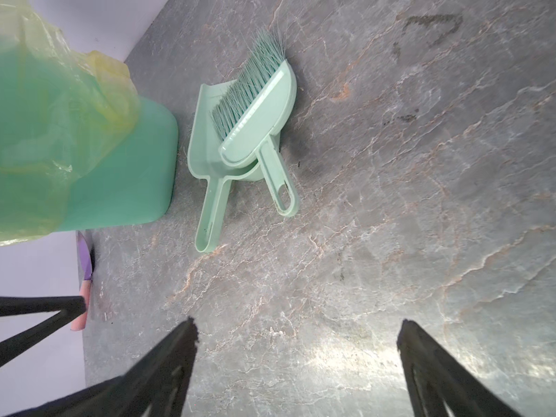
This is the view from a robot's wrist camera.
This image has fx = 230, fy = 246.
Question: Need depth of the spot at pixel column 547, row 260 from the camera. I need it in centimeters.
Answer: 13.4 centimeters

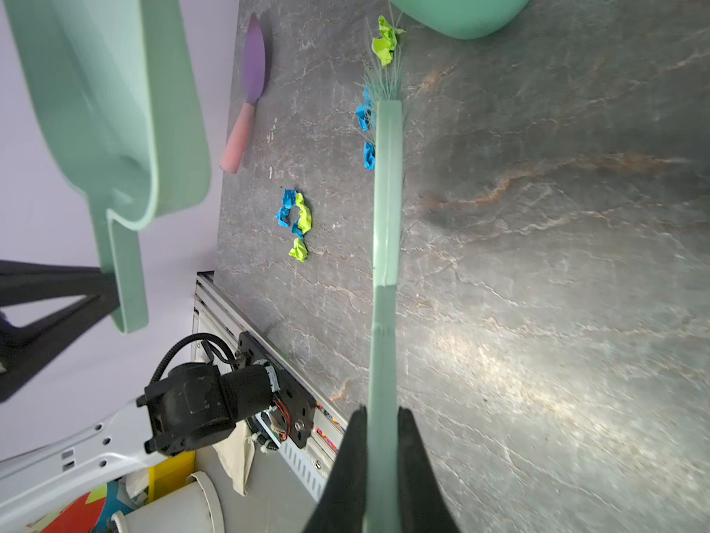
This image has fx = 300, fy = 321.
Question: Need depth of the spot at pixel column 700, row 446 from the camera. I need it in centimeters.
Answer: 15.0 centimeters

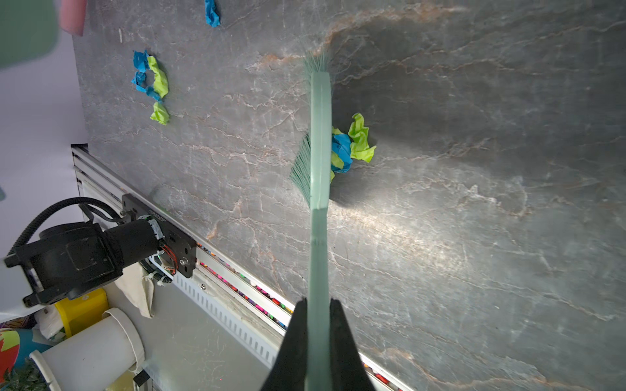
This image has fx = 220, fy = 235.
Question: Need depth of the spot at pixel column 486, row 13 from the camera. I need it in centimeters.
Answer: 13.9 centimeters

